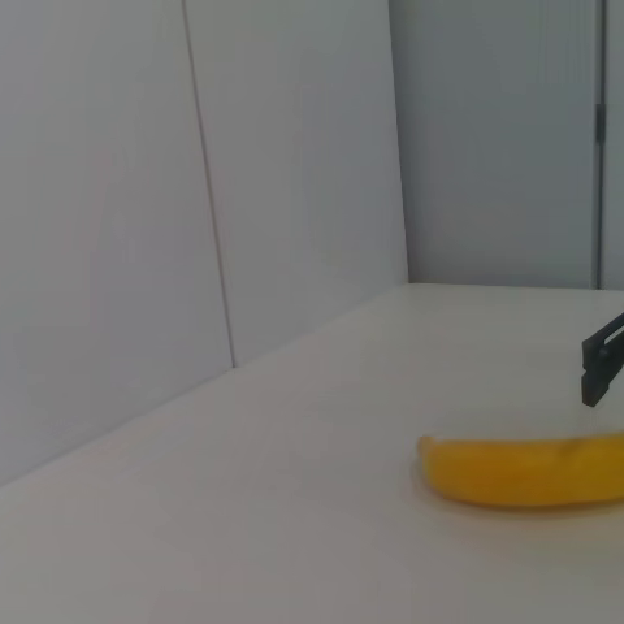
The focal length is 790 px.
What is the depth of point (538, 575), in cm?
38.4
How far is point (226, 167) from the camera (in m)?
0.706
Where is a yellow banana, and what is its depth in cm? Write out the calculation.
Position in the image: (568, 471)
Endpoints: (569, 440), (572, 505)
Span in the image = sqrt((572 - 569)^2 + (505 - 440)^2) = 65 px
Actual span ≈ 3.7 cm
Depth = focal length * actual span / span in the image = 790 * 3.7 / 65 = 45.0 cm
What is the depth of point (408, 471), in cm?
50.1
